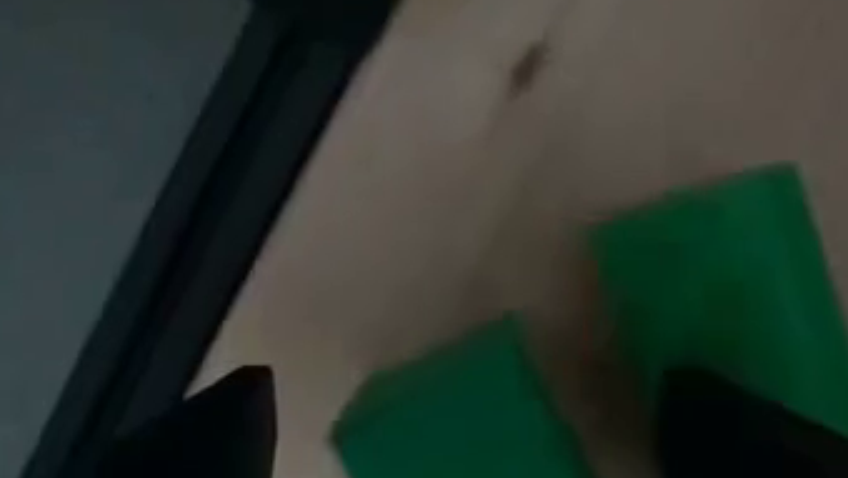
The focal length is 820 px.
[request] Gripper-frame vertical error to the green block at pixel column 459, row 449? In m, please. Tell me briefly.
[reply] Jog 0.008 m down.
